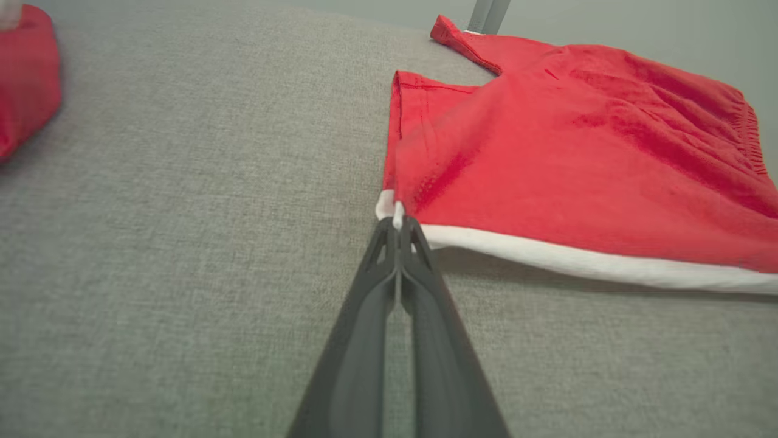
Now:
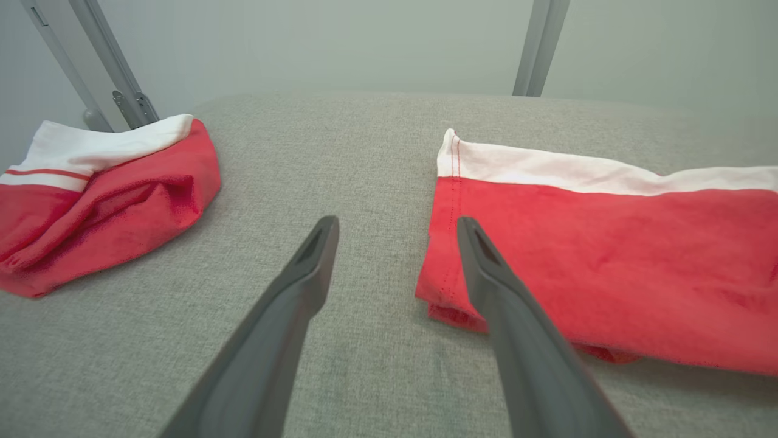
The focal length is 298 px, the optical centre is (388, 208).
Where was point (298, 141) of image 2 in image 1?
[193, 52]
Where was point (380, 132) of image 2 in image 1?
[314, 55]
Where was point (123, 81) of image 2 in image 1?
out of view
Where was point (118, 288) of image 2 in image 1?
out of view
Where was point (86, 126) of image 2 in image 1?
out of view
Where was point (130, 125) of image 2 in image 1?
out of view
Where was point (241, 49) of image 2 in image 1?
out of view
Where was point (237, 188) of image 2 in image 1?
[88, 110]
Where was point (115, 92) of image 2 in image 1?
out of view
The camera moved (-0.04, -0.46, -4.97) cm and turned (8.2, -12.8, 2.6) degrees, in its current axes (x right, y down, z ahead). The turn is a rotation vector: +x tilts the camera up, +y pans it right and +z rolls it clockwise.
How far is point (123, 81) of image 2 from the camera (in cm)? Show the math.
Same point in image 1: out of view, so can't triangulate
Depth by eye ≈ 66.2 cm
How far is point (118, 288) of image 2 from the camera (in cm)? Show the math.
Same point in image 1: out of view, so can't triangulate
Depth by eye ≈ 16.5 cm
